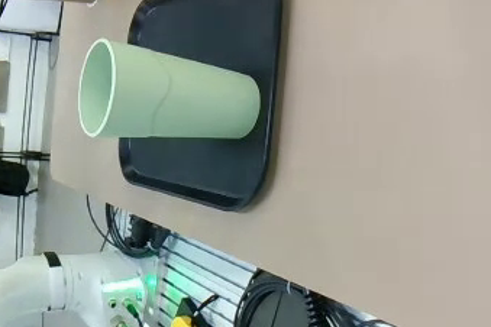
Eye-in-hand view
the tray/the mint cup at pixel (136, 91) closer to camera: the mint cup
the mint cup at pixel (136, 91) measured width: 7.4 centimeters
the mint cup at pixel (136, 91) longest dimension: 17.2 centimeters
